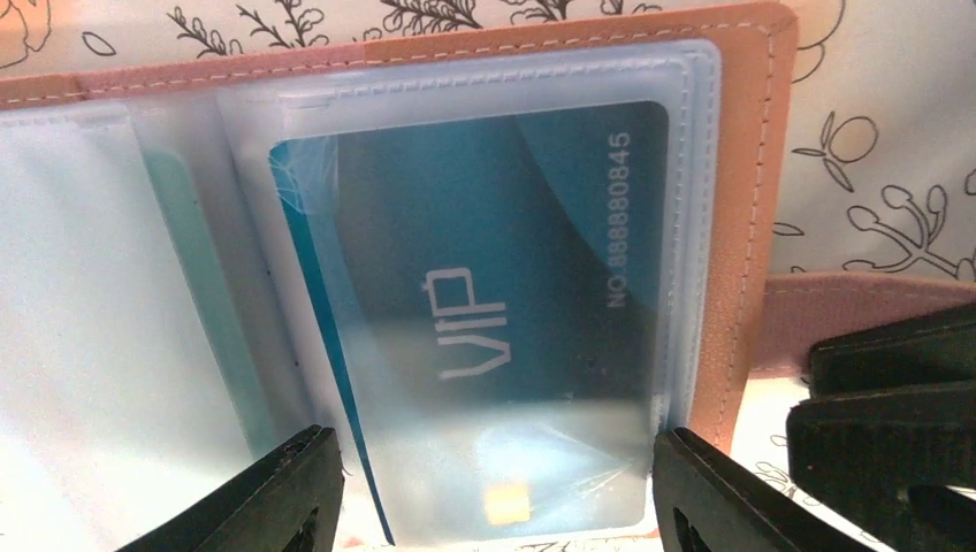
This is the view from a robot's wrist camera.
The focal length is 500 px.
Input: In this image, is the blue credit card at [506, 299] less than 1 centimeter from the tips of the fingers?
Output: nope
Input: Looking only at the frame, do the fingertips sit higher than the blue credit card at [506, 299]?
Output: nope
